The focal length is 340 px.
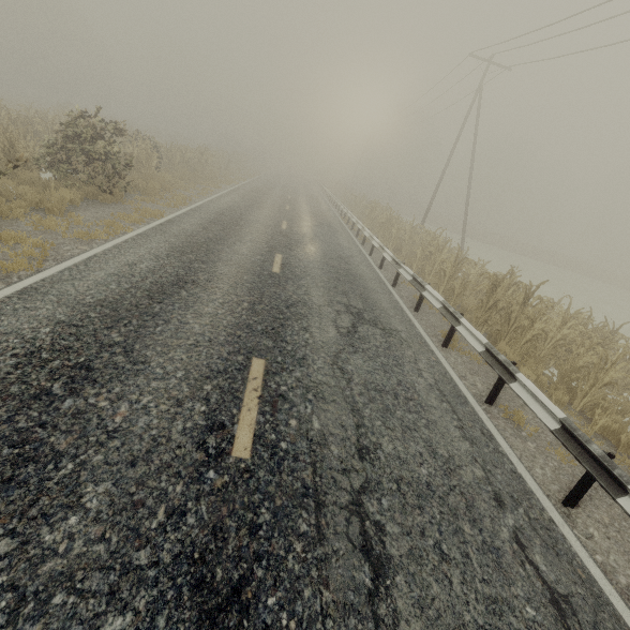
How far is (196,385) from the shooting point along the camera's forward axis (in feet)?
13.3

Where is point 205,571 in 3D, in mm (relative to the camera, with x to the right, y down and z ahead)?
(-745, 1746, 2377)

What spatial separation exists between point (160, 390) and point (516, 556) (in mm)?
3933

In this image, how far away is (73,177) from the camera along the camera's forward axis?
1131 centimetres

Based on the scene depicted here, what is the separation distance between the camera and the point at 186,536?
255 centimetres

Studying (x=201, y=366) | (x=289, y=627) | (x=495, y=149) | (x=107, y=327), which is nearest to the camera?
(x=289, y=627)

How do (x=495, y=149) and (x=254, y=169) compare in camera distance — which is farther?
(x=495, y=149)

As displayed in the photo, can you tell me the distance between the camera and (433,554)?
2.96 m

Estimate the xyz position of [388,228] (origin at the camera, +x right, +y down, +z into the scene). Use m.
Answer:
(3.99, -4.68, 18.38)

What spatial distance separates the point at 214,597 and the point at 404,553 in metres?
1.54

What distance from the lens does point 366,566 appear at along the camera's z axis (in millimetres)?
2701

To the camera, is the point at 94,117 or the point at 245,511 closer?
the point at 245,511

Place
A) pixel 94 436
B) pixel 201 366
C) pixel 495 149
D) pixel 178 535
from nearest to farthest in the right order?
pixel 178 535 < pixel 94 436 < pixel 201 366 < pixel 495 149

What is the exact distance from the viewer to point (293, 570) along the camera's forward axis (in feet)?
8.30

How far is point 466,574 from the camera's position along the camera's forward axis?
288 centimetres

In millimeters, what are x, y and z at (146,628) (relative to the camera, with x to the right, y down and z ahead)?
(-980, 1824, 2047)

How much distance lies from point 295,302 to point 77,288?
3.71 m

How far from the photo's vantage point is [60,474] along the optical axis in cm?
274

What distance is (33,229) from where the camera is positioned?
24.8 feet

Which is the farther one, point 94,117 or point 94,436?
point 94,117

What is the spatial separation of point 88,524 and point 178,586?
0.79 m
